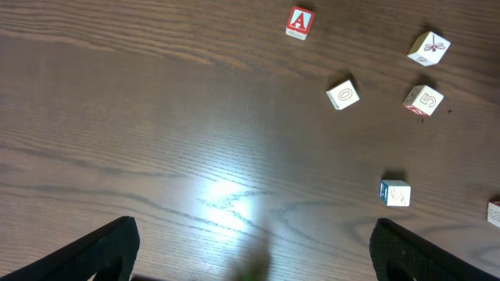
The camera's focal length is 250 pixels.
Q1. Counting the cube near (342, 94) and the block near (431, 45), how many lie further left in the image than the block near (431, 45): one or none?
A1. one

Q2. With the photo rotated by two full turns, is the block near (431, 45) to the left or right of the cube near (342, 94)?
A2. right

